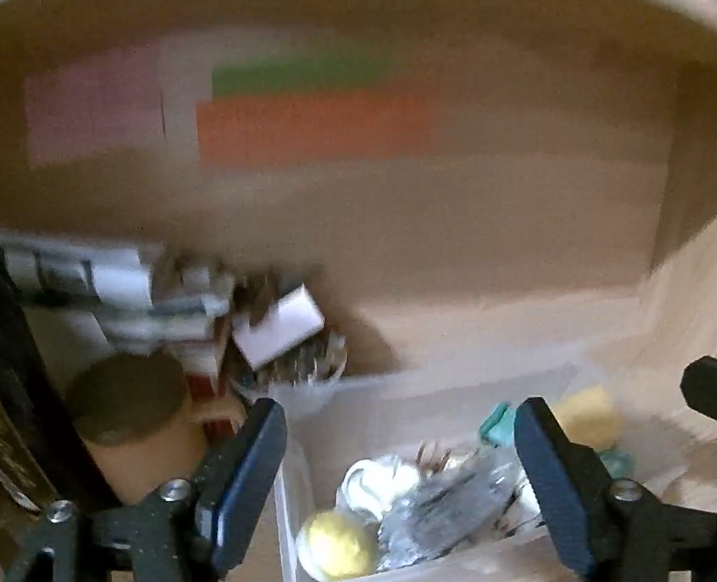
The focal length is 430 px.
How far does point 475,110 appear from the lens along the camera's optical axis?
348 mm

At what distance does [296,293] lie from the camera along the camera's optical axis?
0.333m

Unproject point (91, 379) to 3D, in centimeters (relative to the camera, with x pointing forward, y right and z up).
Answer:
(24.2, -18.2, -5.8)

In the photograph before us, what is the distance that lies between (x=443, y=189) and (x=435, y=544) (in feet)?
0.981

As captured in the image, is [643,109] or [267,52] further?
[643,109]

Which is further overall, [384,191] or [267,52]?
[384,191]

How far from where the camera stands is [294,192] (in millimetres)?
360

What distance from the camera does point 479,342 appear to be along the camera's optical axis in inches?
18.05

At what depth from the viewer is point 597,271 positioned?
445 millimetres

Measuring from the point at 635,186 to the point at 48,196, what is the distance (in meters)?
0.615

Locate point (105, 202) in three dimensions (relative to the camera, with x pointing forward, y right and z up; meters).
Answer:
(0.330, -0.230, 0.079)

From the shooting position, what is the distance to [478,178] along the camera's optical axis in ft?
1.241

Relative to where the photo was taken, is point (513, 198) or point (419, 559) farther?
point (513, 198)

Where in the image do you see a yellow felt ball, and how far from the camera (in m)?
(336, 544), 0.188 m

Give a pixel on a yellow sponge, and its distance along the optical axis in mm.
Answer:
[592, 415], 218 mm

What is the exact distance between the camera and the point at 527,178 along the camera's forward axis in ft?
1.259

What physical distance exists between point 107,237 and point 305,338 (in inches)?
8.25

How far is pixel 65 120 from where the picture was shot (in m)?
0.288

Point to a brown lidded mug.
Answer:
(138, 424)

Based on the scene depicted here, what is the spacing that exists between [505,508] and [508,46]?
0.369 m
